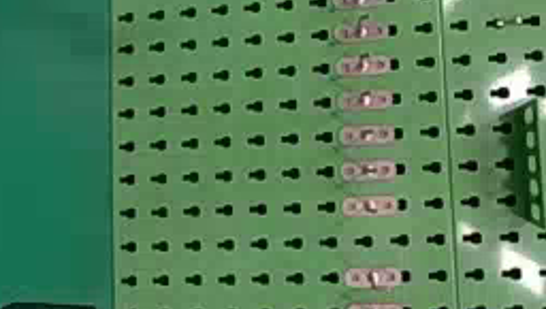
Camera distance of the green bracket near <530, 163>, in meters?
0.570 meters.
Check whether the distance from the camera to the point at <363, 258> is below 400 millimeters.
No.
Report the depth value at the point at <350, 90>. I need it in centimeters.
65.7 centimeters.
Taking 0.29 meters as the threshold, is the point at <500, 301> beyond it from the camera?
Yes.
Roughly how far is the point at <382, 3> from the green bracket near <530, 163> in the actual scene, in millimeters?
302 millimeters.
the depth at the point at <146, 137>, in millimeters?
720 millimeters.
